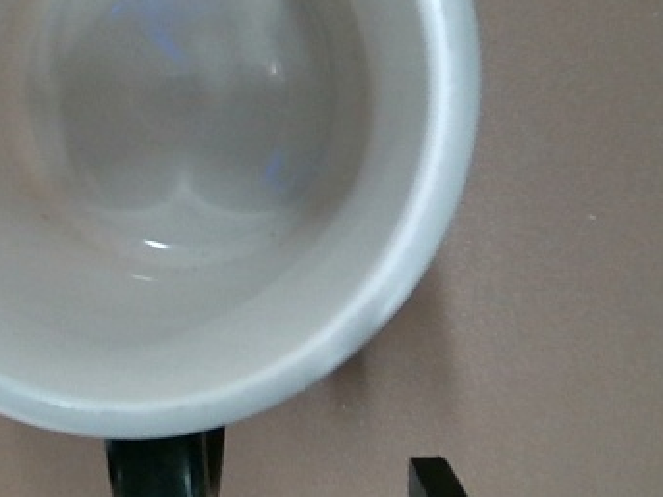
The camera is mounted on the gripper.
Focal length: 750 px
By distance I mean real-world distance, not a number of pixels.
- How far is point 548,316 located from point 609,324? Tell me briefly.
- Somewhere around 1.6 cm.
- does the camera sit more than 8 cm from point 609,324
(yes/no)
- Yes
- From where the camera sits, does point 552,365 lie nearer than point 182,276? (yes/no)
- No
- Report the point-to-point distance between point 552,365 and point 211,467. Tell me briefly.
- ~10.0 cm
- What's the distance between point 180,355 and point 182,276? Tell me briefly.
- ~5.4 cm
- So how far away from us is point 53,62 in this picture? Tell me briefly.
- About 17.2 cm.
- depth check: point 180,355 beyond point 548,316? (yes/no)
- No
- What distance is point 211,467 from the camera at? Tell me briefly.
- Somewhere near 13.4 cm.
